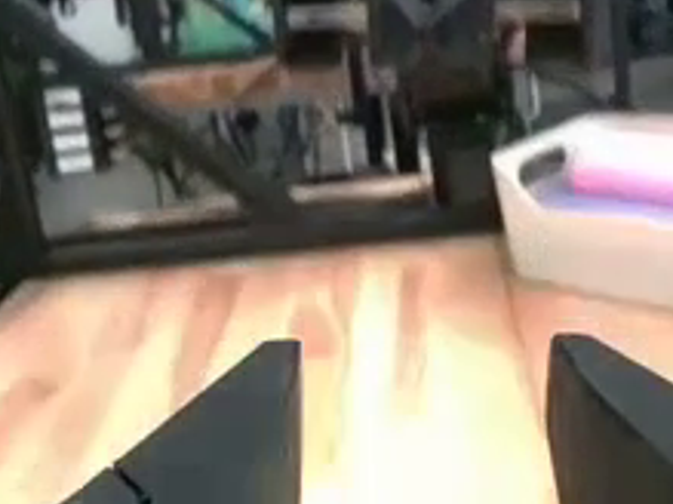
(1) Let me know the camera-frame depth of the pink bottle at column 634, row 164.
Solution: Somewhere near 654 mm.
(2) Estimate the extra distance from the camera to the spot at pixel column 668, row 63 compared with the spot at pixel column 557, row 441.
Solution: About 4599 mm.
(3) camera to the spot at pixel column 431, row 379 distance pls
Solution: It's roughly 551 mm from the lens.
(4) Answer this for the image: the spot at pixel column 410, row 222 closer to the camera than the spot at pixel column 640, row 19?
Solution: yes
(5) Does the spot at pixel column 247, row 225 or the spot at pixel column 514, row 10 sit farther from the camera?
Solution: the spot at pixel column 247, row 225
